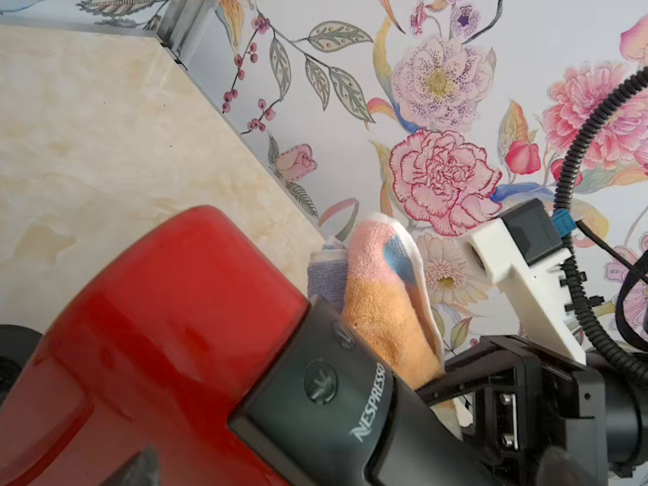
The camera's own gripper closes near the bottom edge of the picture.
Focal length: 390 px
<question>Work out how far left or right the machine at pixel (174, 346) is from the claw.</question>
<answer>0.053 m left</answer>
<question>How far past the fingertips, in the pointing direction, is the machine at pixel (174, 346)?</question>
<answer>0.029 m</answer>
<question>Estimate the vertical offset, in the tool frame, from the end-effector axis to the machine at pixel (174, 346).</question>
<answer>0.013 m up</answer>
